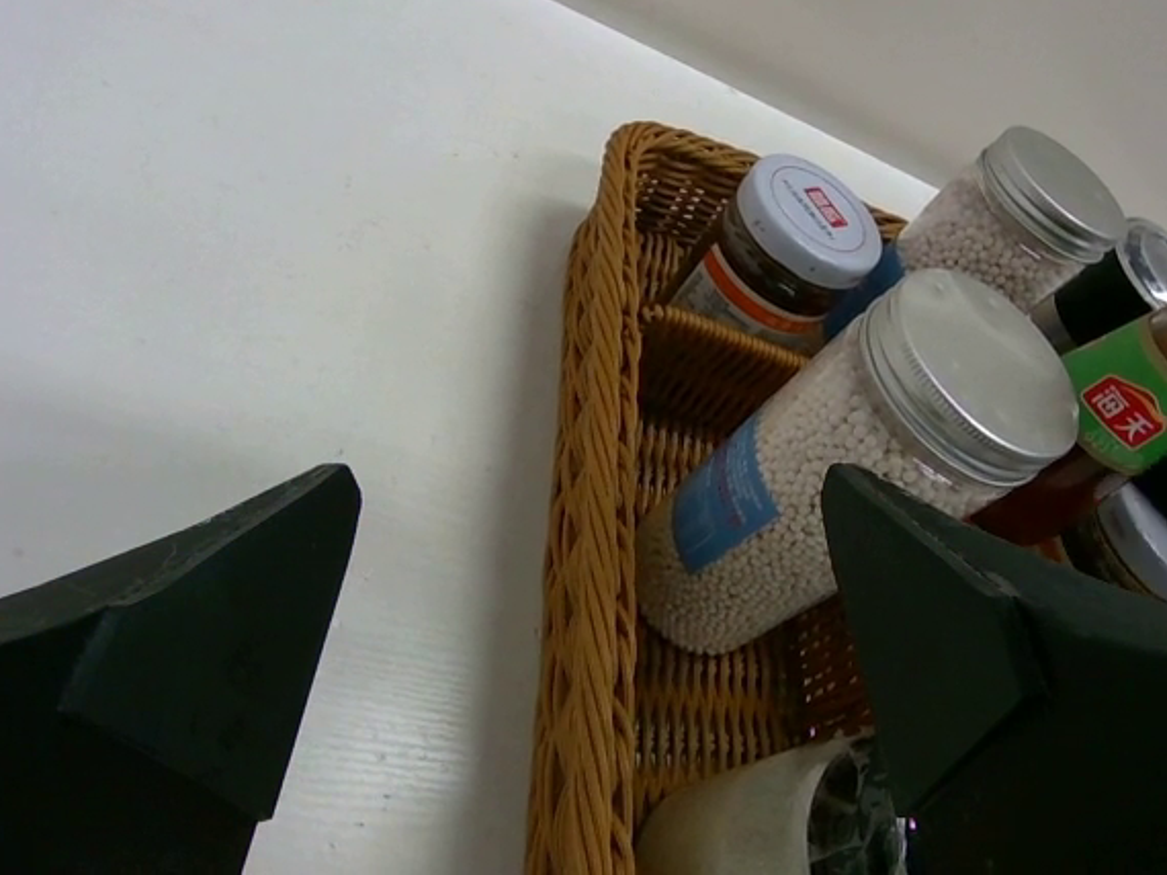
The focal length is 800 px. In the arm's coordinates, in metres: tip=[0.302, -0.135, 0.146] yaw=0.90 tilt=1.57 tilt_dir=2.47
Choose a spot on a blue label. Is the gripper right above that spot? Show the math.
Blue label: at (723, 507)
Going straight down, the gripper lands at: (398, 699)
Error right in the image ≈ 0.070 m
Error up in the image ≈ 0.044 m
Image right, in the arm's axes = (cos(yaw), sin(yaw)) = (cos(0.90), sin(0.90)) = (0.622, 0.783)
Image up, in the arm's axes = (-sin(yaw), cos(yaw)) = (-0.783, 0.622)
Move = error right × image right + error up × image up = 0.070 × (0.622, 0.783) + 0.044 × (-0.783, 0.622) = (0.009, 0.082) m
Target = tip + move = (0.302, -0.135) + (0.009, 0.082) = (0.311, -0.053) m
Distance to move = √(0.009² + 0.082²) = 0.082 m
Lined up (within 0.02 m)? 0.082 ≥ 0.02, so no
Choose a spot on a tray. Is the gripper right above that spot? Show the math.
Tray: at (688, 710)
Going straight down, the gripper lands at: (398, 699)
Error right in the image ≈ 0.097 m
Error up in the image ≈ 0.008 m
Image right, in the arm's axes = (cos(yaw), sin(yaw)) = (cos(0.90), sin(0.90)) = (0.622, 0.783)
Image up, in the arm's axes = (-sin(yaw), cos(yaw)) = (-0.783, 0.622)
Move = error right × image right + error up × image up = 0.097 × (0.622, 0.783) + 0.008 × (-0.783, 0.622) = (0.054, 0.081) m
Target = tip + move = (0.302, -0.135) + (0.054, 0.081) = (0.356, -0.054) m
Distance to move = √(0.054² + 0.081²) = 0.097 m
Lined up (within 0.02 m)? 0.097 ≥ 0.02, so no
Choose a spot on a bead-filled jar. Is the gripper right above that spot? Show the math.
Bead-filled jar: at (942, 392)
Going straight down, the gripper lands at: (398, 699)
Error right in the image ≈ 0.076 m
Error up in the image ≈ 0.032 m
Image right, in the arm's axes = (cos(yaw), sin(yaw)) = (cos(0.90), sin(0.90)) = (0.622, 0.783)
Image up, in the arm's axes = (-sin(yaw), cos(yaw)) = (-0.783, 0.622)
Move = error right × image right + error up × image up = 0.076 × (0.622, 0.783) + 0.032 × (-0.783, 0.622) = (0.022, 0.079) m
Target = tip + move = (0.302, -0.135) + (0.022, 0.079) = (0.324, -0.056) m
Distance to move = √(0.022² + 0.079²) = 0.082 m
Lined up (within 0.02 m)? 0.082 ≥ 0.02, so no
